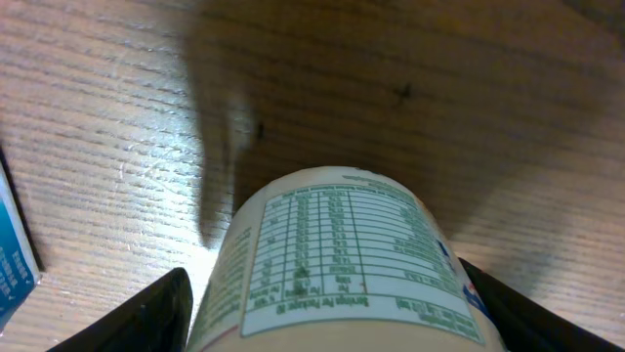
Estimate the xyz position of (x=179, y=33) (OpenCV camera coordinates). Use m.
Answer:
(-0.030, -0.033, 0.073)

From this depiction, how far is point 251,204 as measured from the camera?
0.294ft

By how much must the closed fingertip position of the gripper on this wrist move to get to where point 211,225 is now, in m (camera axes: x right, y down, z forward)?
(-0.031, -0.019, 0.007)

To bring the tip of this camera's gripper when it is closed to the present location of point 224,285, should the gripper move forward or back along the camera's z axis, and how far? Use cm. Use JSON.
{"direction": "back", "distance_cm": 2.7}

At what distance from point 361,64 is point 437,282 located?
5.1 cm

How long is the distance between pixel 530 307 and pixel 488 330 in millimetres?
14

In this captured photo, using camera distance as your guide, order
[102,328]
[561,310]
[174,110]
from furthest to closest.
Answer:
[561,310]
[174,110]
[102,328]

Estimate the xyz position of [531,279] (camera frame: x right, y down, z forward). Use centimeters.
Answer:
(8.0, 3.7, 11.3)

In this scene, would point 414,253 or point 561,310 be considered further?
point 561,310

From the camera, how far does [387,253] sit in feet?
0.21

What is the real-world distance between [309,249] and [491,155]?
6.0 centimetres

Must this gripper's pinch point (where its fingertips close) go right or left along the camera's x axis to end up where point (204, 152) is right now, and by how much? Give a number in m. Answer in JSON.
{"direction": "left", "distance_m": 0.029}

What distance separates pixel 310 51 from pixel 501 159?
2.40 inches

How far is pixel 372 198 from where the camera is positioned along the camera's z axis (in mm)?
78

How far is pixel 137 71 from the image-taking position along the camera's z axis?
7.7 cm

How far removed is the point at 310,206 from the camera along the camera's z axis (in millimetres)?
75

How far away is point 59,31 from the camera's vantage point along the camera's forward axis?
0.238 ft

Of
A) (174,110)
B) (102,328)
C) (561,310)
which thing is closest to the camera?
(102,328)

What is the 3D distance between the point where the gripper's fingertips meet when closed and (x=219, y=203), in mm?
38

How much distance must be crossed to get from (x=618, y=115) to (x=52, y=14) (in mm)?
140

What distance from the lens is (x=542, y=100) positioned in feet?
0.26

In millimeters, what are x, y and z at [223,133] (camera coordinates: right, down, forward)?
(-23, -11, 85)

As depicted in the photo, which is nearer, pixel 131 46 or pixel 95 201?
pixel 131 46

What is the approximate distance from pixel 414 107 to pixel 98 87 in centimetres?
8.0

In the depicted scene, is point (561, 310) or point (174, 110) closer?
point (174, 110)

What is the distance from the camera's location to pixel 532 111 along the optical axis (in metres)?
0.08

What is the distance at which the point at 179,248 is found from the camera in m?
0.11
